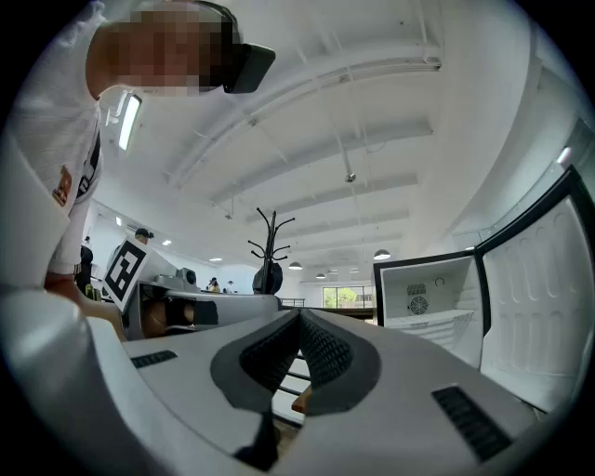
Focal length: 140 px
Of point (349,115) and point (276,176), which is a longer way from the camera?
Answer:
When point (349,115) and point (276,176) are compared by camera distance, the farther is point (276,176).
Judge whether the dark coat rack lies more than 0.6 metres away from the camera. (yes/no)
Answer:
Yes
